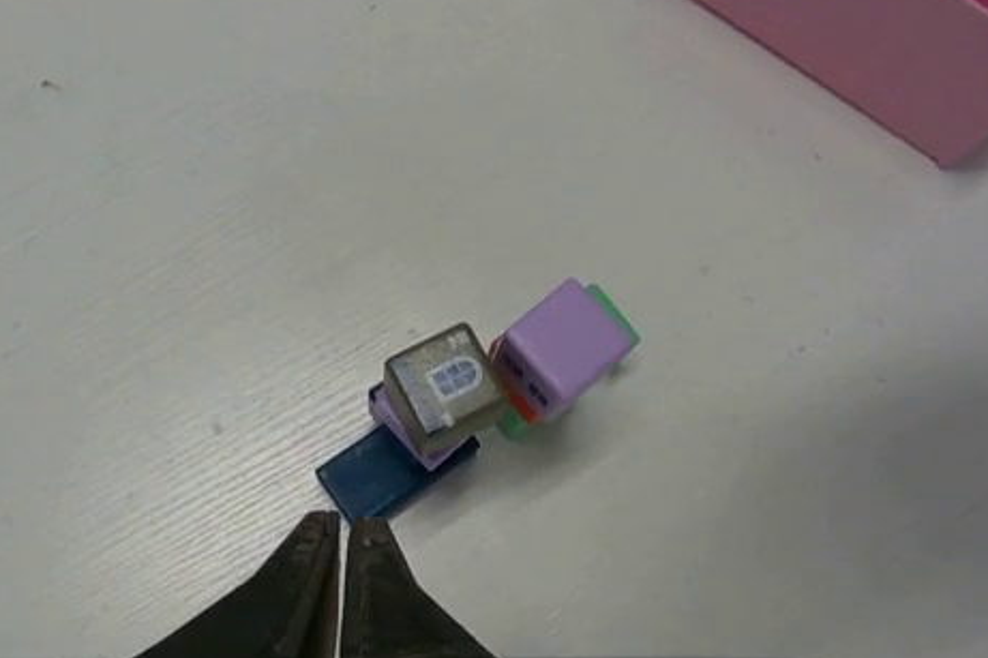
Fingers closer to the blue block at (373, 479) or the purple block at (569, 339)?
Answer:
The purple block.
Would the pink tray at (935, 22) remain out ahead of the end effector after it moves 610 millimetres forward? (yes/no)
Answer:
No.
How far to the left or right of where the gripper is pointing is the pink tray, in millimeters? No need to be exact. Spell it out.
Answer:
Right two hundred twenty millimetres.
